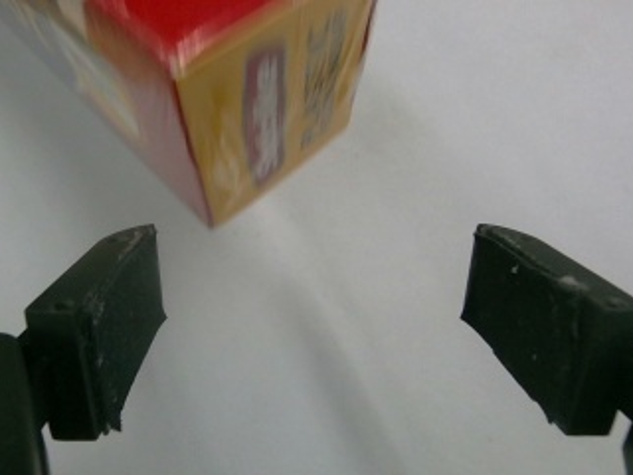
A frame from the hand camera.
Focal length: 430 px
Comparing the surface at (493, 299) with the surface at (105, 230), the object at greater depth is the surface at (105, 230).
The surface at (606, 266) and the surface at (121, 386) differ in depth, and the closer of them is the surface at (121, 386).
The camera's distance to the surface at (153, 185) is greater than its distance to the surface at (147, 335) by 0.11 meters.
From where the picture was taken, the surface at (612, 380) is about 0.07 meters away.
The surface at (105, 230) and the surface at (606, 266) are 0.23 meters apart.
